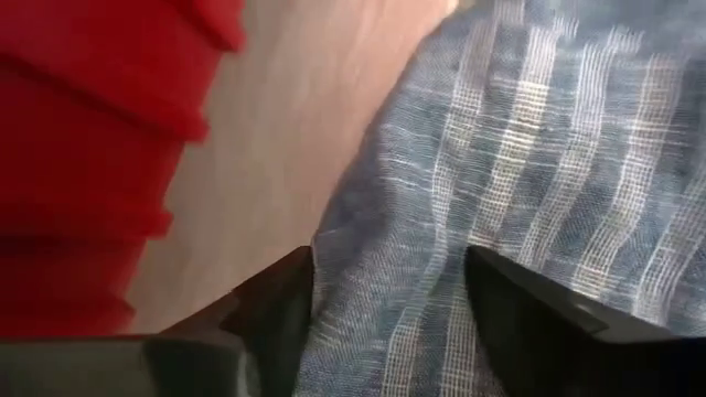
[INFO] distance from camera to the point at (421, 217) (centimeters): 12
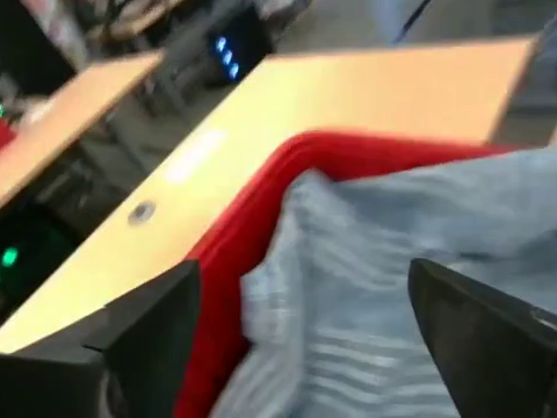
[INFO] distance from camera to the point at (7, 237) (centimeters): 208
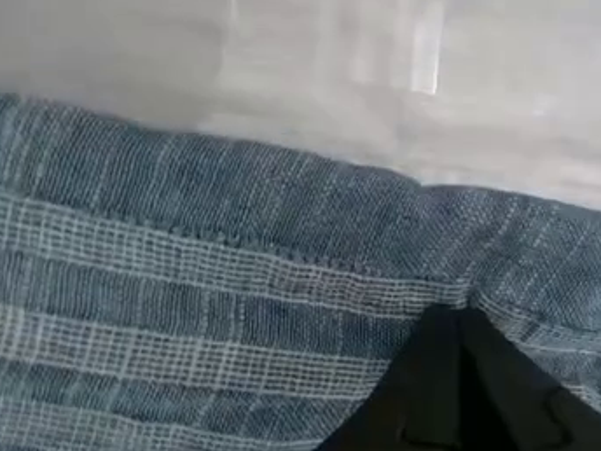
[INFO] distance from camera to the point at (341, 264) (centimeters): 11
